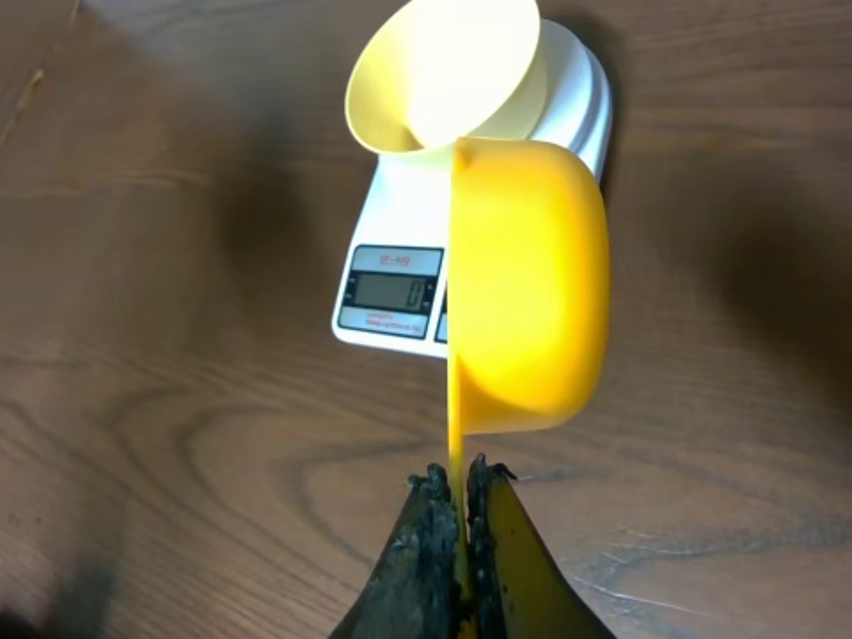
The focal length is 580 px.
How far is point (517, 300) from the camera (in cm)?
9.6
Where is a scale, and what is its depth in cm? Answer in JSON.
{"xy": [389, 313], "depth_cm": 34.6}
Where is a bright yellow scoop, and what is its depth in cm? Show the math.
Pixel: (528, 251)
Opposite edges: (451, 325), (606, 325)
Apparent size = 606 - 451 = 155 px
Actual size: about 2.7 cm
Depth = focal length * actual size / apparent size = 580 * 2.7 / 155 = 10.1 cm
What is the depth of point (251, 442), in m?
0.382
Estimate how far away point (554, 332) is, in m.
0.096
